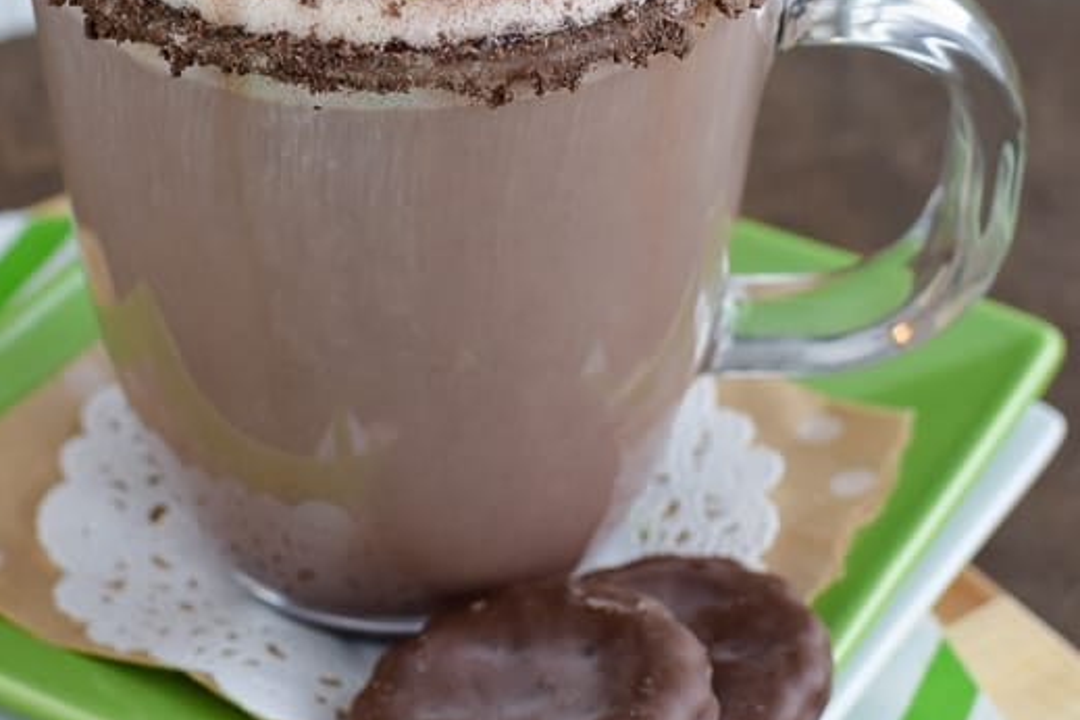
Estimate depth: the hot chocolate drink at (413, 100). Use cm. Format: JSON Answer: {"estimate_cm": 38}
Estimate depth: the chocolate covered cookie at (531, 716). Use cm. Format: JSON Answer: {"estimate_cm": 40}
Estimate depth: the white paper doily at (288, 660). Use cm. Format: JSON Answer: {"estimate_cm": 43}
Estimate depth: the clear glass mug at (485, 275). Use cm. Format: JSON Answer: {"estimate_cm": 39}
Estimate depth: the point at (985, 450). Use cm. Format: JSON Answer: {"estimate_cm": 45}
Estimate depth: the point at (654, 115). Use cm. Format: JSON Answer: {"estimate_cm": 39}
